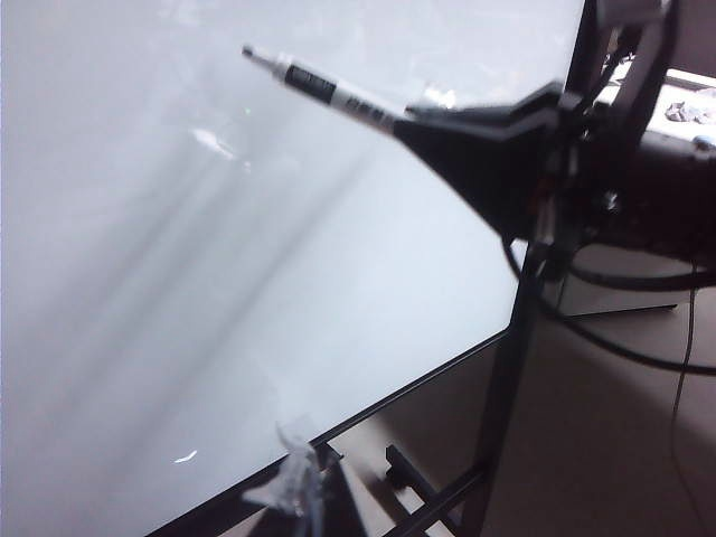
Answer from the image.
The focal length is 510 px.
Which object has the greater depth, the spot at (342, 369) or the spot at (476, 41)?
Answer: It's the spot at (342, 369).
Which object has the greater depth, the spot at (406, 307) or the spot at (680, 477)?
Answer: It's the spot at (680, 477).
Which object has the greater depth, the spot at (436, 499) or the spot at (115, 366)?
Answer: It's the spot at (436, 499).
Give the depth of the spot at (301, 350) relative to the camera. Roughly is fine.
Answer: It's 48cm away.
Let me check the distance from the spot at (436, 499) to the spot at (301, 350). Roughly is fine.
Answer: 54cm
